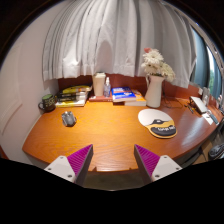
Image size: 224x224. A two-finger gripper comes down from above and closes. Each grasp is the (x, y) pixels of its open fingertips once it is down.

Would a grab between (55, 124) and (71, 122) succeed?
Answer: No

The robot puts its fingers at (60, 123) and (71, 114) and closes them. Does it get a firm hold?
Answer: Yes

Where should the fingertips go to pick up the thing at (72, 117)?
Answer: [[61, 121], [77, 119]]

